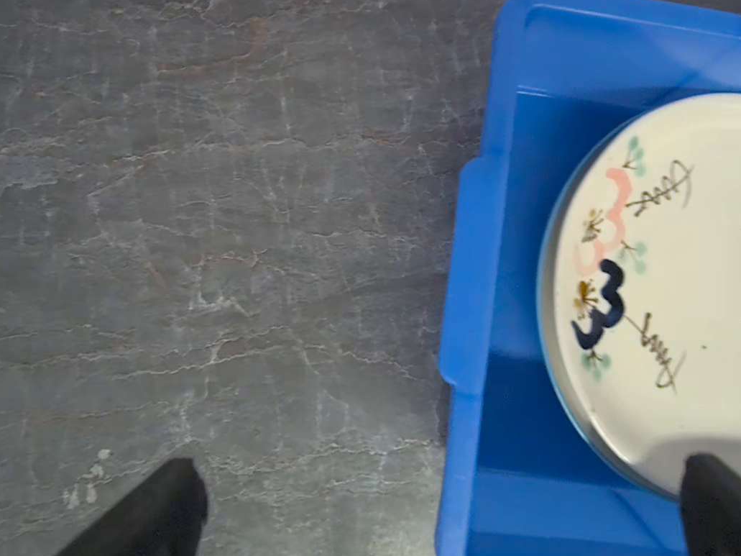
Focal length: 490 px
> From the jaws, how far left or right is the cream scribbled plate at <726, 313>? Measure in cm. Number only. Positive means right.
+16.6
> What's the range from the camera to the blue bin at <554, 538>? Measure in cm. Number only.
22.6
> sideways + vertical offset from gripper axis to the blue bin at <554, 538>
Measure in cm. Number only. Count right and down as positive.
+5.8, +13.9
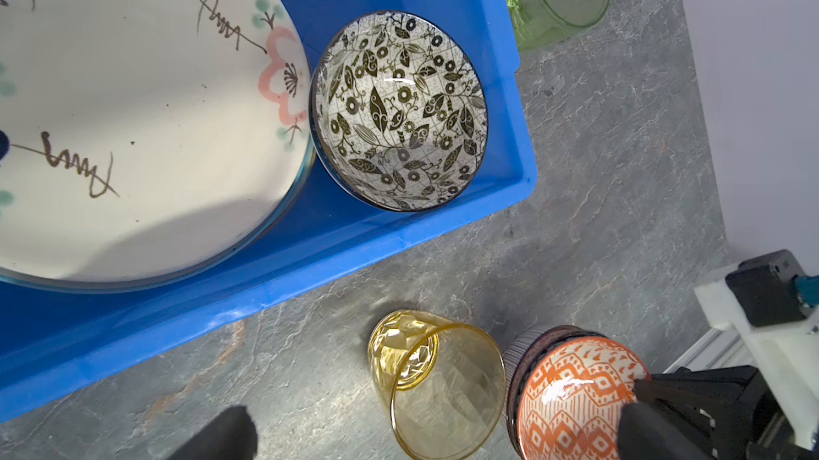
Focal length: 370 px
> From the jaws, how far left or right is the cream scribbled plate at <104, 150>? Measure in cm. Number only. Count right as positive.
-17.5
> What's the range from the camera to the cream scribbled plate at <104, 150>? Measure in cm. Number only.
20.4
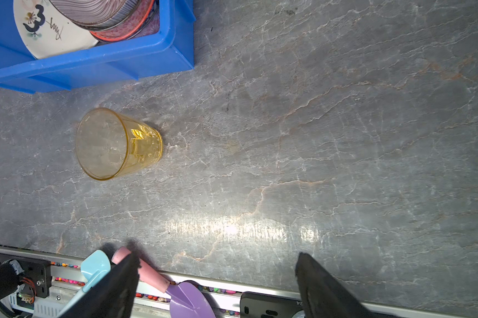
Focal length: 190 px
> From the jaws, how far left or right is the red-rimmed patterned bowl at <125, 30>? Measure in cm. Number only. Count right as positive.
-9.9
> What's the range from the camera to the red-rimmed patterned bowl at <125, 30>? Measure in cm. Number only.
20.4
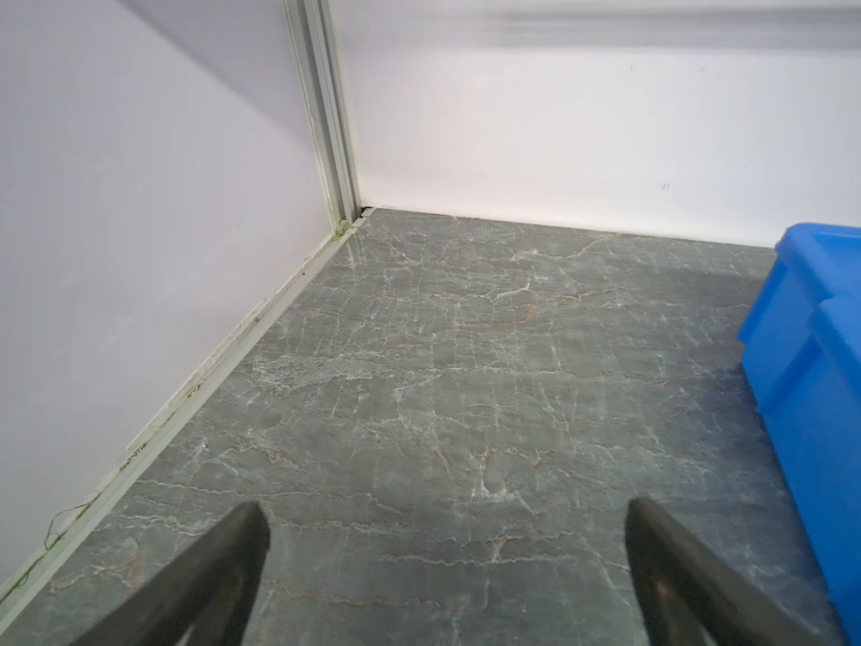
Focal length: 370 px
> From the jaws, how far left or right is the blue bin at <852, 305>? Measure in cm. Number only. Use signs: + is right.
+19.1
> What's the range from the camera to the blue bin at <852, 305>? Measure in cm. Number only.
16.8
